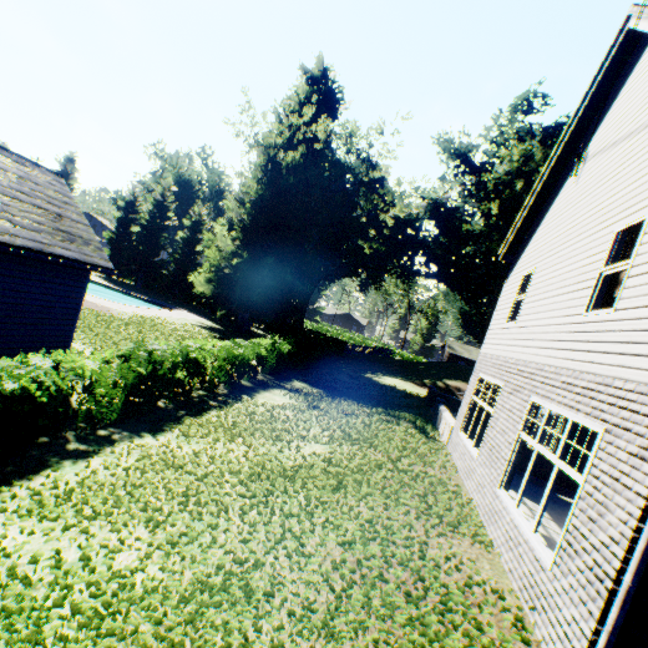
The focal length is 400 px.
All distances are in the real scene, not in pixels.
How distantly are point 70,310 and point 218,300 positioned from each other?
932 inches

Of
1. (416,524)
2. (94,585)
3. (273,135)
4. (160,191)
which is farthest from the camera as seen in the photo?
(160,191)

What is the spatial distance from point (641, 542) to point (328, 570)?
3579 millimetres

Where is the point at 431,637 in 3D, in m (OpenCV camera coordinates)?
(1.22, 3.61, 4.58)

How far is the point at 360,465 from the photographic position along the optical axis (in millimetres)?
9807

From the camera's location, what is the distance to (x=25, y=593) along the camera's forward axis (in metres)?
3.87

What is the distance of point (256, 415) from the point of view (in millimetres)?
12807

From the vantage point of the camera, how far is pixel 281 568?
531 cm

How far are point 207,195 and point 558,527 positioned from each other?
68.4 metres

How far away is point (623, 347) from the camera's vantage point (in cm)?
572

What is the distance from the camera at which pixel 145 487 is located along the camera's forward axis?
6.48 m

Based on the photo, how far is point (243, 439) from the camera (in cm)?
1005

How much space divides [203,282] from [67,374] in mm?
28652

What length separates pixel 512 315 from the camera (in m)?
12.2

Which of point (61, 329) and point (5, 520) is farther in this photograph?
point (61, 329)

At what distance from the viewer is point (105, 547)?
4862mm

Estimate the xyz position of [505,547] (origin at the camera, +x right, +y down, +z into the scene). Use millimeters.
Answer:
(3095, 3868, 7017)

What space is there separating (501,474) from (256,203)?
31077mm

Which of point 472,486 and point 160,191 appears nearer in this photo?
point 472,486

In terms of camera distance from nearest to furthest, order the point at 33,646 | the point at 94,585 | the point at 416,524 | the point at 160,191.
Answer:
1. the point at 33,646
2. the point at 94,585
3. the point at 416,524
4. the point at 160,191

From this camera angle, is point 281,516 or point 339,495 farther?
point 339,495

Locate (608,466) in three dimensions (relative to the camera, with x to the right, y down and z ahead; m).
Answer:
(3.45, 1.75, 5.09)

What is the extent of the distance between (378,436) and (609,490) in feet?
26.7
